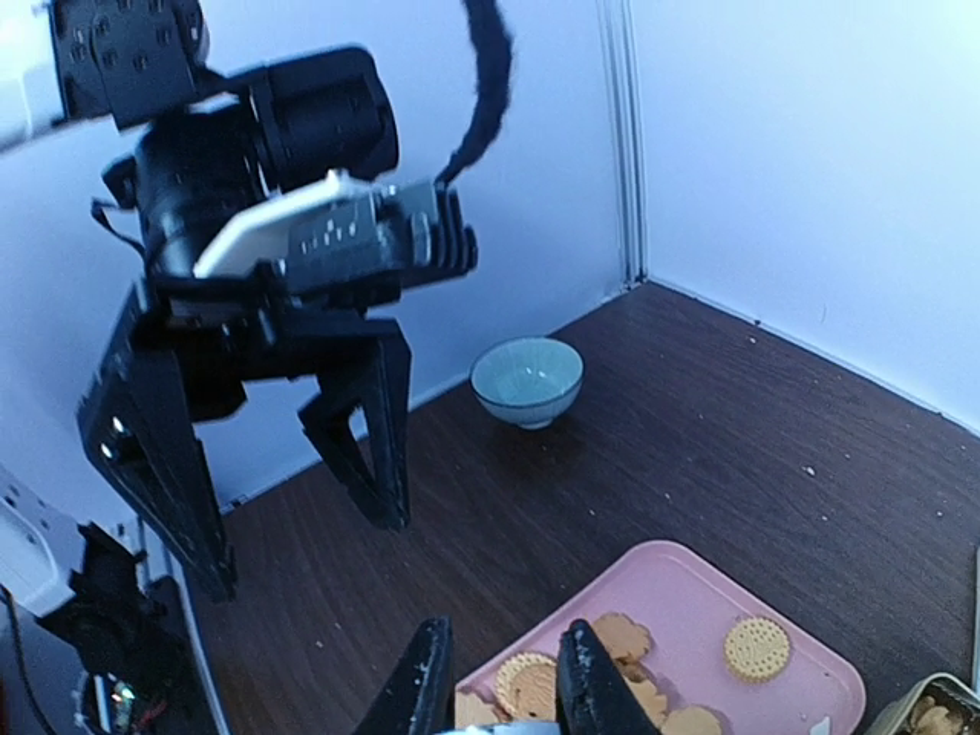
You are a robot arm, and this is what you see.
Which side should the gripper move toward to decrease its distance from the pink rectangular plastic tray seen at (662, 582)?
right
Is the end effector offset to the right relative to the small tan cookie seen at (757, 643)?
no
